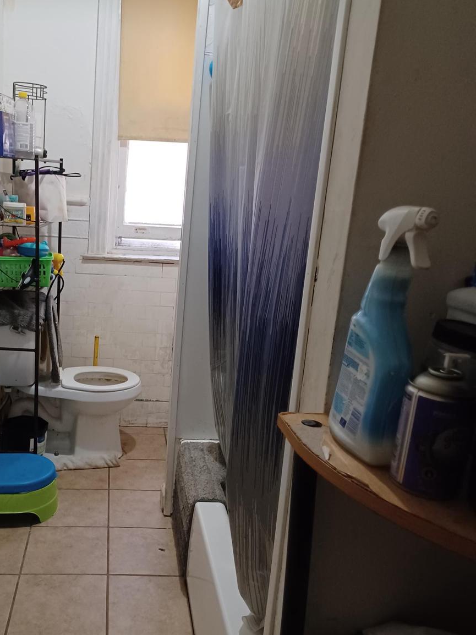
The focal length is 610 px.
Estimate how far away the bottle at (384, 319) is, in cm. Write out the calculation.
Opposite edges: (413, 205), (356, 458)
Real size ≈ 28.5 cm
Apparent size = √((413 - 356)² + (458 - 205)²) = 259 px
Distance = focal length × real size / apparent size = 610 × 28.5 / 259 = 67.1 cm
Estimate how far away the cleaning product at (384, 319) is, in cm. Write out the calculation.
Opposite edges: (415, 205), (357, 458)
Real size ≈ 28.5 cm
Apparent size = √((415 - 357)² + (458 - 205)²) = 260 px
Distance = focal length × real size / apparent size = 610 × 28.5 / 260 = 66.9 cm
